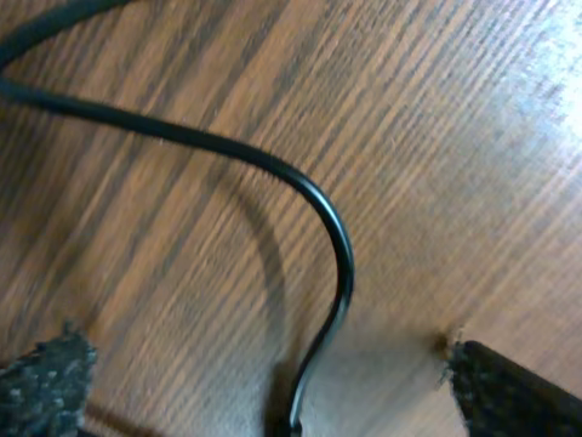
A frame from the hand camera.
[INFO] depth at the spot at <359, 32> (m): 0.083
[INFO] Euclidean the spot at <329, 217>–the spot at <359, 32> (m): 0.040
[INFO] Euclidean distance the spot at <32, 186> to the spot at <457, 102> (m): 0.100
